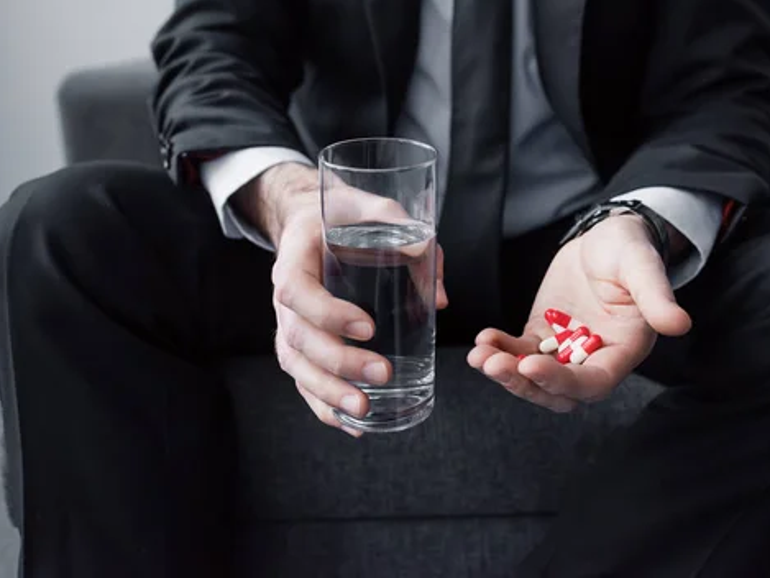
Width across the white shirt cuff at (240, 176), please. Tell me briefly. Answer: Somewhere near 0.068 m.
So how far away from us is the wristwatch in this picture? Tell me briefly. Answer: Somewhere near 1.073 m.
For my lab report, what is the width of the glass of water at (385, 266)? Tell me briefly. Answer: Best guess: 0.058 m.
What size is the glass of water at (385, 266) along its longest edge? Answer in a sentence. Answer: I'd say 0.154 m.
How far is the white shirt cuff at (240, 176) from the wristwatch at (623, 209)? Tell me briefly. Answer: About 0.238 m, straight-line.
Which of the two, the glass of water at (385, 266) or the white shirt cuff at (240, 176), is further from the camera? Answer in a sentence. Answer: The white shirt cuff is more distant.
